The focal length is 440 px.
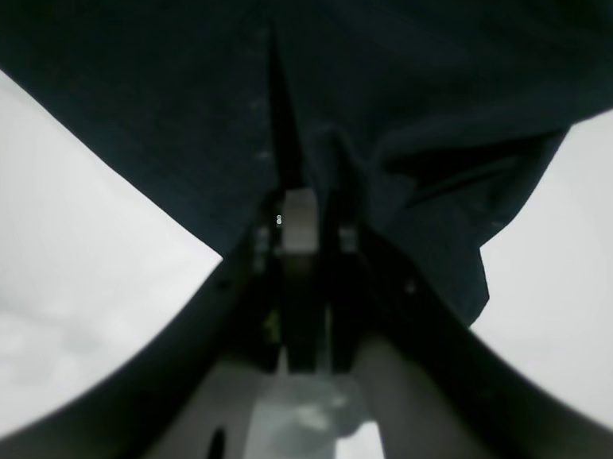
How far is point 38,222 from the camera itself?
22.2 centimetres

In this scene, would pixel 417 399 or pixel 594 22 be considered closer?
pixel 417 399

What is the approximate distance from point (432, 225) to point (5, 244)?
218mm

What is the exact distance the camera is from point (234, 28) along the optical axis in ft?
0.69

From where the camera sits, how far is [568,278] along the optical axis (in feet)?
0.88

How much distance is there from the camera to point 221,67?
8.38 inches

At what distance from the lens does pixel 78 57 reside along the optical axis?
0.672ft

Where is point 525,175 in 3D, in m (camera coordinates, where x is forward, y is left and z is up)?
(0.237, -0.120, 0.030)

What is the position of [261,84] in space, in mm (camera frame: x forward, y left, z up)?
(213, 21, 70)

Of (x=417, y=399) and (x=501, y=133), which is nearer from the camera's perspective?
(x=417, y=399)

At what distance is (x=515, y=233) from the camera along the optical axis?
0.26 metres

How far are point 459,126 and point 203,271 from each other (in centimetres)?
15.2

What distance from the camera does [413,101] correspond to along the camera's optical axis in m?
0.22

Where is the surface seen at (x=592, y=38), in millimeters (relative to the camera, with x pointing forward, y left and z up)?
(235, -155, 103)

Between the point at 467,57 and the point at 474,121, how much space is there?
3.3 centimetres

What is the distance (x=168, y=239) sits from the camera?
22.9 cm

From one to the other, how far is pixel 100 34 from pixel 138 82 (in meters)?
0.03

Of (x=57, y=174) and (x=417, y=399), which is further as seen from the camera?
(x=57, y=174)

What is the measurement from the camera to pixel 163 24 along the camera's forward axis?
0.681 feet

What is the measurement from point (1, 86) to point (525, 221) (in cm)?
28.9

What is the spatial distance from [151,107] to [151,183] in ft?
0.12
